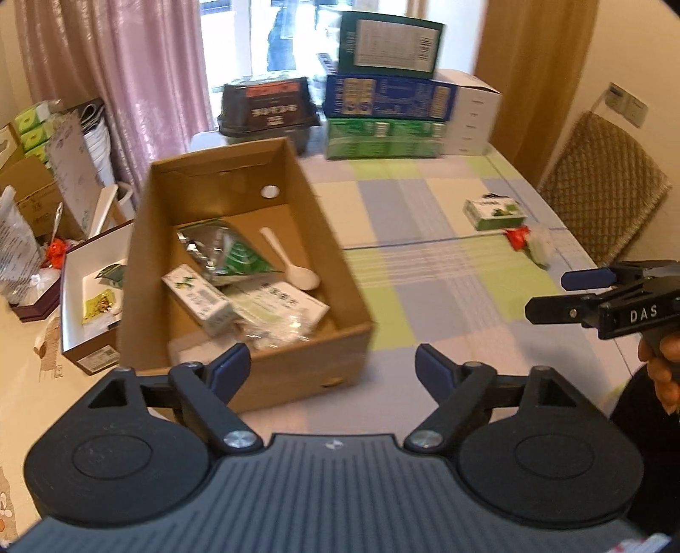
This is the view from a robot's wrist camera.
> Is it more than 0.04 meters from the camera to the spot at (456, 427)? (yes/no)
yes
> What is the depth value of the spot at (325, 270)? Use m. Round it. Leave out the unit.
0.37
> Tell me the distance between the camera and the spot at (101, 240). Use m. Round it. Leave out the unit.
0.70
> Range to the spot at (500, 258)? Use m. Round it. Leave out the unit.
0.48
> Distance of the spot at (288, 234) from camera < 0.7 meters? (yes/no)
yes
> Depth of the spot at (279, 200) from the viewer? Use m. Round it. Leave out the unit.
0.52
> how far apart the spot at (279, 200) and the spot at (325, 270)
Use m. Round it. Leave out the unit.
0.21
